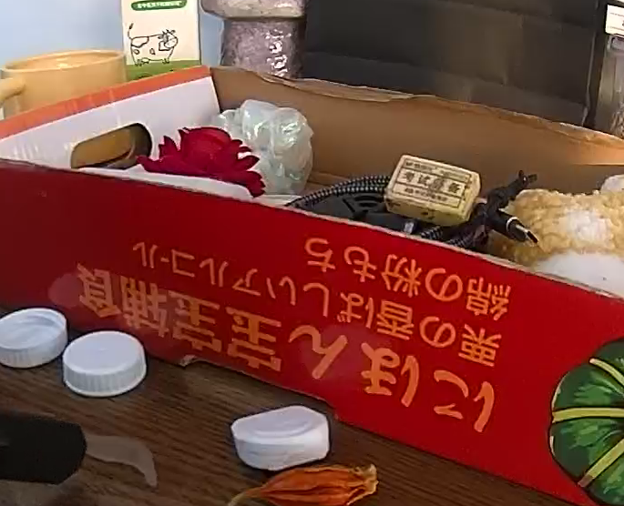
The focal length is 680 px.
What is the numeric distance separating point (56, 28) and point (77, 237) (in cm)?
79.3

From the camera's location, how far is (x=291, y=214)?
190mm

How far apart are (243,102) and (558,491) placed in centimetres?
29.7

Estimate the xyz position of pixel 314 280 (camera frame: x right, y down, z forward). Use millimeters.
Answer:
(1, 8, 197)

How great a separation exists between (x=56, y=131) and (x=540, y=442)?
267 mm

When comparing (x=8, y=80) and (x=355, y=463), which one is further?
(x=8, y=80)

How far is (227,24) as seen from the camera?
0.646 meters

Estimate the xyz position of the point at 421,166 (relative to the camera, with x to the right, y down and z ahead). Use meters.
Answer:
(0.042, -0.034, 0.257)

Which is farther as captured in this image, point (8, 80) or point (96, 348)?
point (8, 80)

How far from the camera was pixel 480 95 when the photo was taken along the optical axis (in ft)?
1.794

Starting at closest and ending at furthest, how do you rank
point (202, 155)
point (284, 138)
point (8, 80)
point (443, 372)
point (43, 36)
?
point (443, 372), point (202, 155), point (284, 138), point (8, 80), point (43, 36)

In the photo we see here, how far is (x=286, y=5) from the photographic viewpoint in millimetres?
607

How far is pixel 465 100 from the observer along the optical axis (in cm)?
55.5

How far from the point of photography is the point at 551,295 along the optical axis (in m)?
0.166

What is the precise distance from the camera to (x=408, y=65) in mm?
571

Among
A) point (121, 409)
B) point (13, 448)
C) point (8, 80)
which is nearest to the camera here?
point (13, 448)

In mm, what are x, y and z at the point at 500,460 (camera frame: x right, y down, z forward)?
(58, 60, 192)

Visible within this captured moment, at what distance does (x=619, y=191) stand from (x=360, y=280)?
5.66 inches

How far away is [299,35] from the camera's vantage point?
63.4 cm

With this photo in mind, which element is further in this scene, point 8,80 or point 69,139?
point 8,80

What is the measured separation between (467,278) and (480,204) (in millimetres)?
81

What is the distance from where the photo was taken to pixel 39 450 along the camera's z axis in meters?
0.148

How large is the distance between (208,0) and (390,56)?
18.6 cm
